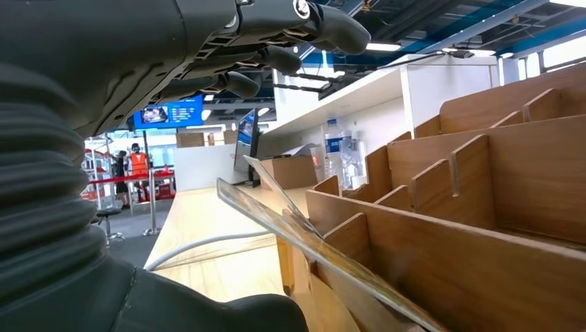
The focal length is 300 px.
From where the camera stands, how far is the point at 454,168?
14.2 centimetres

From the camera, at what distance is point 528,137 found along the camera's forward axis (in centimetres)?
13.2

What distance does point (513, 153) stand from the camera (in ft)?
0.459

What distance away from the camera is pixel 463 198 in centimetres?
14.4

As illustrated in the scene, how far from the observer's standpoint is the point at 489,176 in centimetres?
15.1

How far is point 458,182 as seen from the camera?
0.143 m
